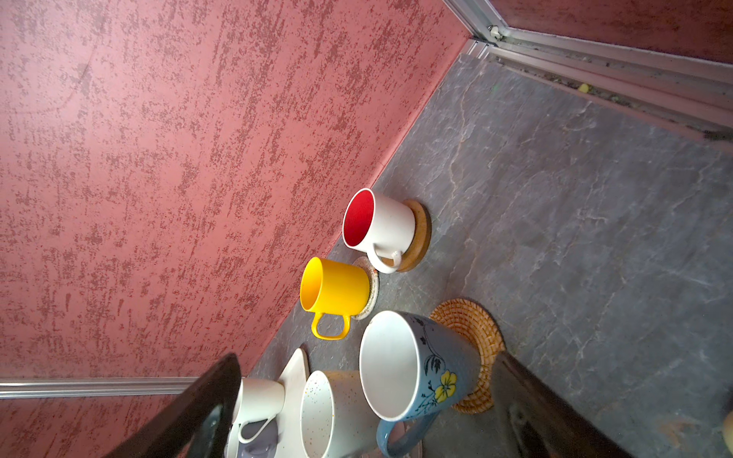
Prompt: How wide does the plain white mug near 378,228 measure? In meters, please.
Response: Roughly 0.110 meters

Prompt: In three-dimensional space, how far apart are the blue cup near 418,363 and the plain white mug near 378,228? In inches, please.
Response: Roughly 6.8 inches

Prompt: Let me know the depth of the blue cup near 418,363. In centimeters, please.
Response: Roughly 19.7 centimeters

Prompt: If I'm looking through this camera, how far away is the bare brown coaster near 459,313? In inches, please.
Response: Roughly 11.7 inches

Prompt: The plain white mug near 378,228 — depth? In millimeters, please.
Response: Roughly 341 millimeters

